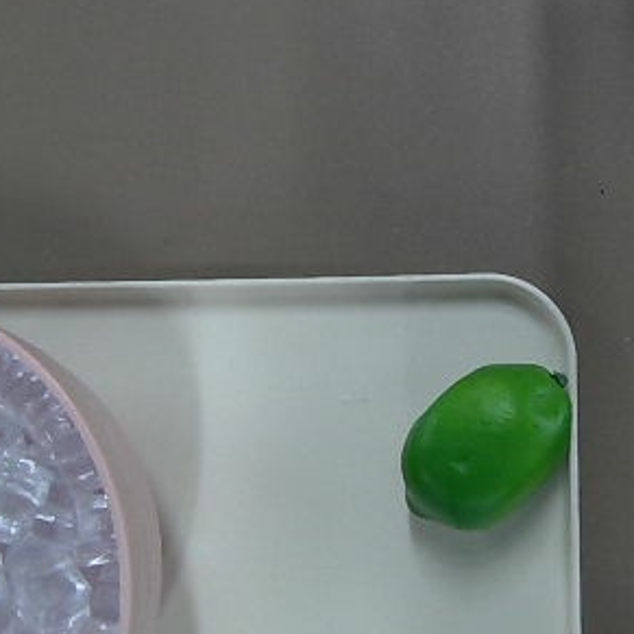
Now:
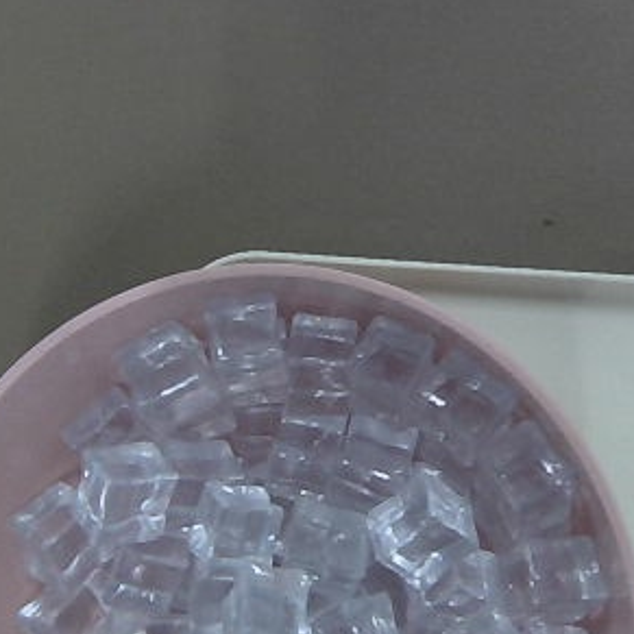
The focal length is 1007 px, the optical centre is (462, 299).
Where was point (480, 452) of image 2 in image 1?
[41, 427]
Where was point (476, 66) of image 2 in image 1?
[103, 117]
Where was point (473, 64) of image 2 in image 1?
[102, 115]
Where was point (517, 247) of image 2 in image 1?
[142, 263]
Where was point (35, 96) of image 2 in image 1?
out of view
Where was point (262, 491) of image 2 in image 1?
out of view
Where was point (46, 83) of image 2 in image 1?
out of view
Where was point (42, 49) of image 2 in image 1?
out of view
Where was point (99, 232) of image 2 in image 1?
out of view
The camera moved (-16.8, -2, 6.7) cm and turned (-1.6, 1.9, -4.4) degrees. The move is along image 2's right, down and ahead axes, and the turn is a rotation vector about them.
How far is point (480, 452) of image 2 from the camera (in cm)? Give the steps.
Match in image 1: (41, 427)
Lens distortion: small
With the camera's turn undone = (41, 427) rotated by (1.6, -1.9, 4.4) degrees = (-5, 366)
Parallax in x = -5 - 480 = -485 px
Pixels from centre = -5 - 462 = -467 px
Depth = (focal length * move right - pixels from centre * move ahead) / parallax = (1007 * (-16.8) - (-467) * 6.7) / (-485) = (-16917.6 - (-3128.9)) / (-485) = -13788.7 / (-485) = 28.4 cm
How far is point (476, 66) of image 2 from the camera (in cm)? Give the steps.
Match in image 1: (103, 117)
Lens distortion: small
With the camera's turn undone = (103, 117) rotated by (1.6, -1.9, 4.4) degrees = (79, 57)
Parallax in x = 79 - 476 = -397 px
Pixels from centre = 79 - 462 = -383 px
Depth = (focal length * move right - pixels from centre * move ahead) / parallax = (1007 * (-16.8) - (-383) * 6.7) / (-397) = (-16917.6 - (-2566.1)) / (-397) = -14351.5 / (-397) = 36.1 cm
